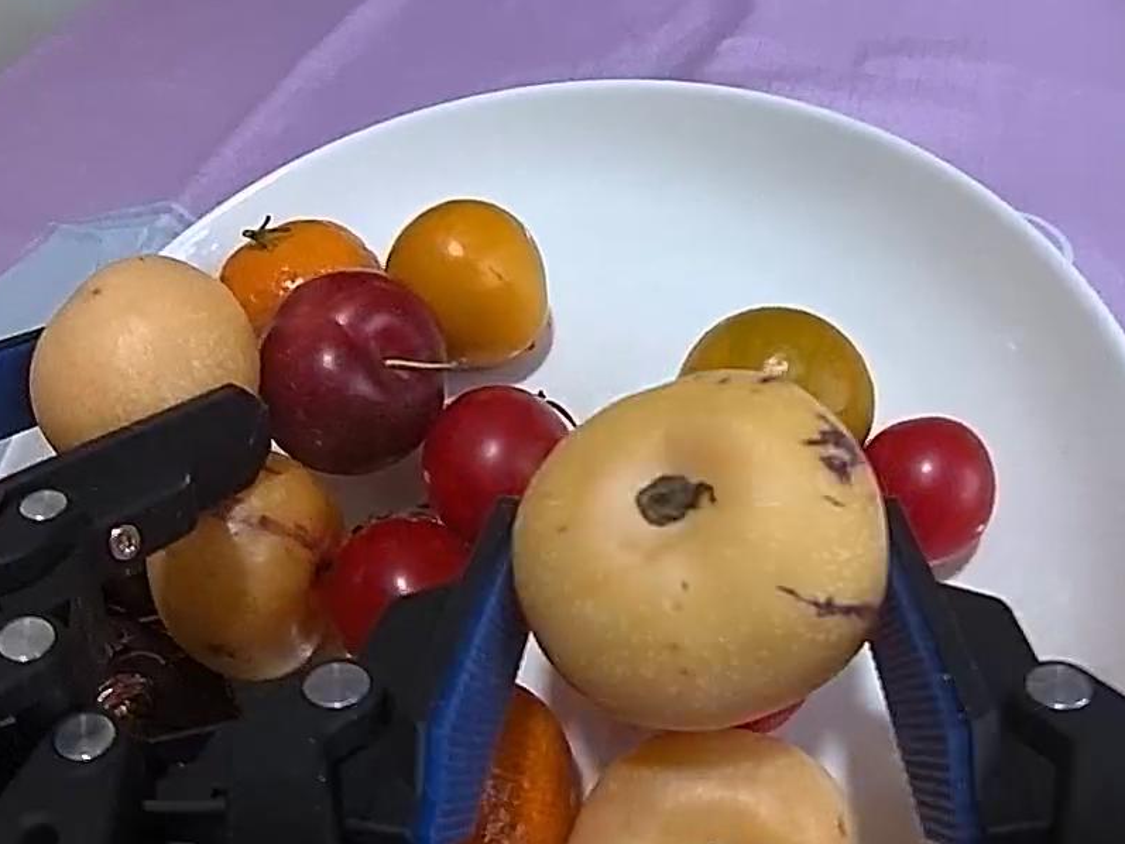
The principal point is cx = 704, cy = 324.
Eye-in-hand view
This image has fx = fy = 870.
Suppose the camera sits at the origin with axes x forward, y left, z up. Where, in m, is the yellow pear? (0.090, -0.001, -0.026)
